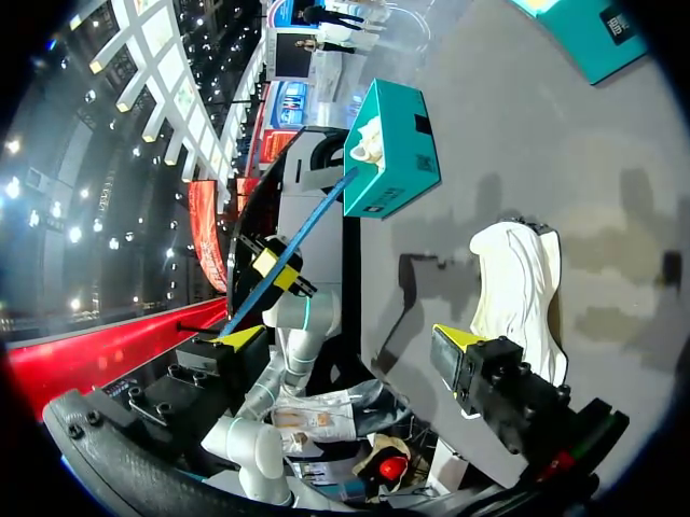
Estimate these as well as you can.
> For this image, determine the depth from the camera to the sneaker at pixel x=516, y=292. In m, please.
0.19
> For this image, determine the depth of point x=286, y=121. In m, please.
6.20
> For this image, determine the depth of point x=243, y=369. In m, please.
0.08
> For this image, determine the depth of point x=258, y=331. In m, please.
0.10
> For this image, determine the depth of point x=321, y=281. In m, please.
2.67
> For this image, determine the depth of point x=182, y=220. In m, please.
5.27
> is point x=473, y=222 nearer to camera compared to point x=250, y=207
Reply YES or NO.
YES
